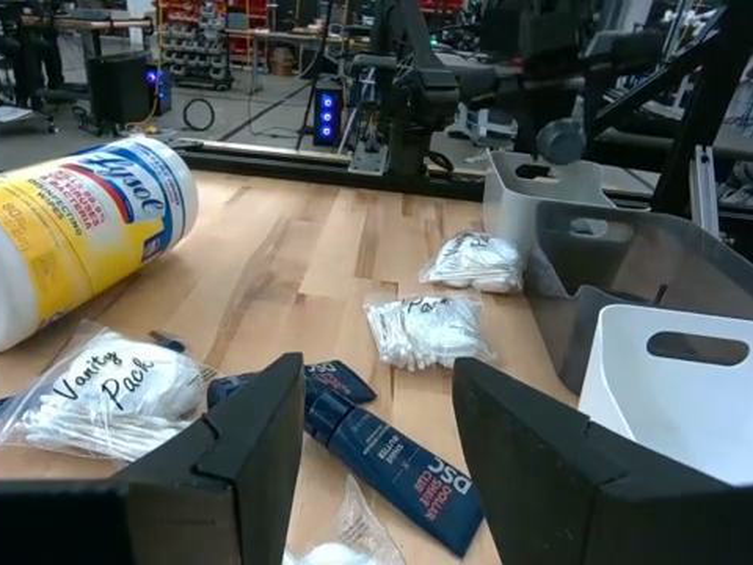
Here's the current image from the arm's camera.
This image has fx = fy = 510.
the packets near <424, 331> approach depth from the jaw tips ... 242 mm
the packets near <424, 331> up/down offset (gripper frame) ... down 102 mm
